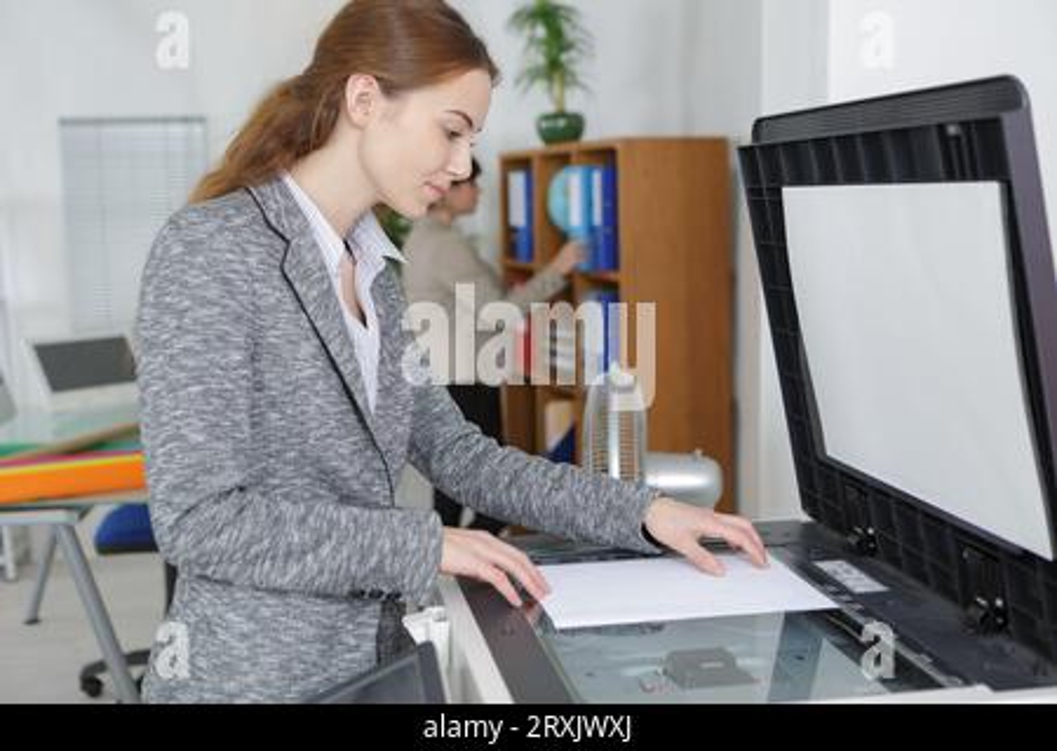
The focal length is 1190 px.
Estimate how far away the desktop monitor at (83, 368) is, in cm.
346.3
